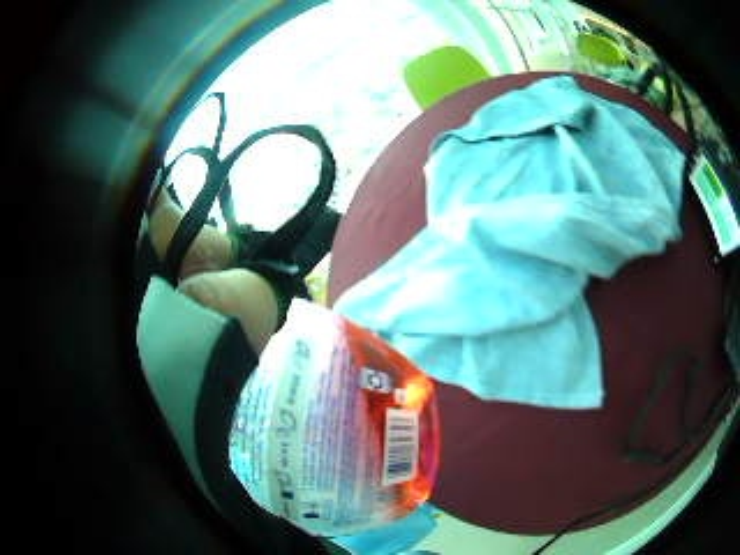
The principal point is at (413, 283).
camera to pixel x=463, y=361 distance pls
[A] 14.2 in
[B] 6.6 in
[B] 6.6 in
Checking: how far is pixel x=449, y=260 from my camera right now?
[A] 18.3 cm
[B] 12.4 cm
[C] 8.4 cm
[A] 18.3 cm
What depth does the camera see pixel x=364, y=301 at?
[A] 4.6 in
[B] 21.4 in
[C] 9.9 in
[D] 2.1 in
[C] 9.9 in
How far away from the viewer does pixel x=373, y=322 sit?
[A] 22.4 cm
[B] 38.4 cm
[A] 22.4 cm
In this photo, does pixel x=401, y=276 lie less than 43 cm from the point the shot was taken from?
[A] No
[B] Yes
[B] Yes
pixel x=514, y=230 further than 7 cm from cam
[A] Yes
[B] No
[A] Yes
